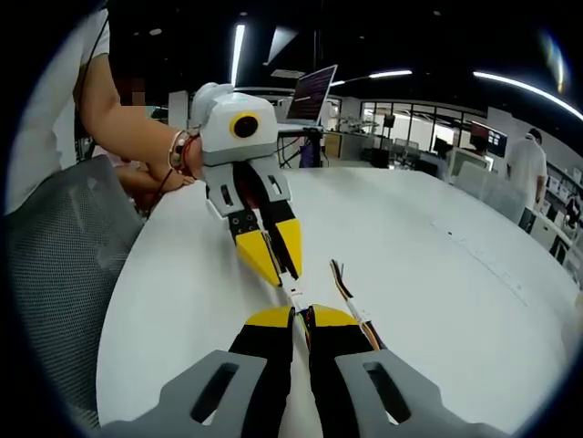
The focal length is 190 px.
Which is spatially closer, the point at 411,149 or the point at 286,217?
the point at 286,217

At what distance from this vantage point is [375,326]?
0.159 metres

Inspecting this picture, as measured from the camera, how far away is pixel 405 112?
4.663 metres

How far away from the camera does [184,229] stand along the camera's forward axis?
0.950 ft

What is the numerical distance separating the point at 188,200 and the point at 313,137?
45.3cm

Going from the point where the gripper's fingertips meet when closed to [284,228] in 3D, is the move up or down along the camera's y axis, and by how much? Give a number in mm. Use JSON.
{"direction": "up", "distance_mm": 50}

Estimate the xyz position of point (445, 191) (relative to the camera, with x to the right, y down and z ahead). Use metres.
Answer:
(0.628, -0.133, 0.637)

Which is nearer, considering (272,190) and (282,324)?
(282,324)

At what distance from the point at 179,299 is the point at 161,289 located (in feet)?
0.107

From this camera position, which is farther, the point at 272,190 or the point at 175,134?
the point at 175,134

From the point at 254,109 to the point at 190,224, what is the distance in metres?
0.240

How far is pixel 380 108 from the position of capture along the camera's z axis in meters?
5.239

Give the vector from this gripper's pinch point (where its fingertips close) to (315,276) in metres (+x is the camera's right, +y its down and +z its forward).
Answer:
(0.009, 0.008, 0.092)

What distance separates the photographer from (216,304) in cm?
17.4

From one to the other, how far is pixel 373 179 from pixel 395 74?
4.722 m

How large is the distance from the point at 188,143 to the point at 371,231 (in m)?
0.313

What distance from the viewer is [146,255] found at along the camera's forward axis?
0.219 meters

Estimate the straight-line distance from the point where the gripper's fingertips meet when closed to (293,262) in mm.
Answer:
37

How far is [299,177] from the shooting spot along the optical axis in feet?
1.885

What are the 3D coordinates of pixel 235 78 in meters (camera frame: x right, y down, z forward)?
(-1.917, -4.400, 4.489)

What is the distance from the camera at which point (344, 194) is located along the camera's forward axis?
0.466 metres

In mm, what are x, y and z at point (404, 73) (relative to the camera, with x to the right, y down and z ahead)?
(2451, -3446, 2948)

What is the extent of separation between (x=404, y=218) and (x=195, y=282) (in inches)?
15.72

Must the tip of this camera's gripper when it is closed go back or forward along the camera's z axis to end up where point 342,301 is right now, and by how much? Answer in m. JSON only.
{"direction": "forward", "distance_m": 0.061}

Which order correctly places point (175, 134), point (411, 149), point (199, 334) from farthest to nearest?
point (411, 149) → point (175, 134) → point (199, 334)

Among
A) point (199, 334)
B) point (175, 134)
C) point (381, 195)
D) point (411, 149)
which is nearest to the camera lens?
point (199, 334)

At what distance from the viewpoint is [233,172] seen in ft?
0.616
